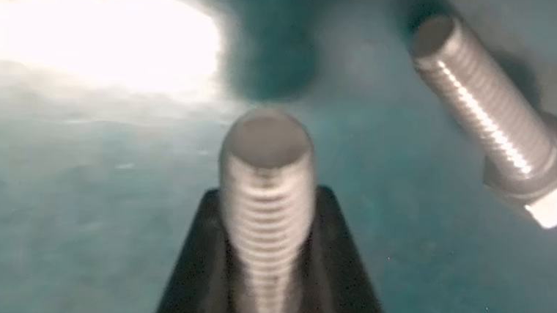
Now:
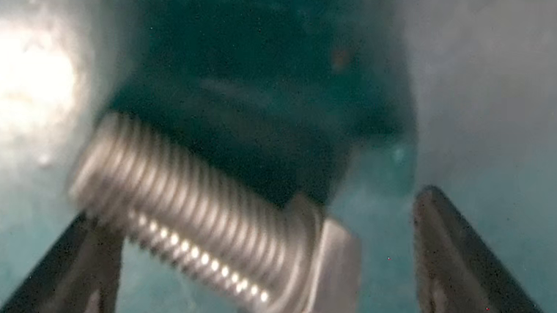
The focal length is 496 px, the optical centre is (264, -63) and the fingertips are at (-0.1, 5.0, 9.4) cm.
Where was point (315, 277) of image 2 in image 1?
out of view
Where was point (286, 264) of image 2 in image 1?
[545, 145]
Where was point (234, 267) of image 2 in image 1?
[515, 138]
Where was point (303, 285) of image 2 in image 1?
out of view
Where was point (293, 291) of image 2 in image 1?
[554, 163]
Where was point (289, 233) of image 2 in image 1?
[546, 125]
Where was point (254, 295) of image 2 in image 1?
[524, 161]
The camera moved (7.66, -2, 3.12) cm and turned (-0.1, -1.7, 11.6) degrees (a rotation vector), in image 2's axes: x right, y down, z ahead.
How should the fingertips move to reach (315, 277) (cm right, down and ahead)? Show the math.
Same point in image 1: out of view, so can't triangulate
Depth by eye ≈ 8.2 cm
Right of the camera ≈ 0.8 cm
Down from the camera ≈ 5.3 cm
Offset = (right, down, depth) − fingertips = (0.8, 5.3, 8.2) − (-0.1, 5.0, 9.4) = (0.9, 0.3, -1.2) cm
Would closing now pinch that exact spot? yes
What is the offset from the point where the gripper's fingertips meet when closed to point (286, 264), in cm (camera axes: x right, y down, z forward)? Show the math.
Same point in image 1: (545, 145)
Lens distortion: small
Without the rotation = (545, 145) rotated by (0.1, 1.7, -11.6) degrees = (601, 85)
Disparity in x = 601 − 286 = 315 px
Pixels from centre = 601 − 264 = 337 px
Depth = (focal length × move right − pixels from centre × move ahead) / disparity = (496 × 7.66 − 337 × 3.12) / 315 = (3799.36 − 1051.44) / 315 = 2747.92 / 315 = 8.7 cm
Right of the camera ≈ 0.4 cm
Down from the camera ≈ 5.4 cm
Offset = (right, down, depth) − fingertips = (0.4, 5.4, 8.7) − (-0.1, 5.0, 9.4) = (0.5, 0.4, -0.7) cm
Would closing now pinch that exact spot? yes
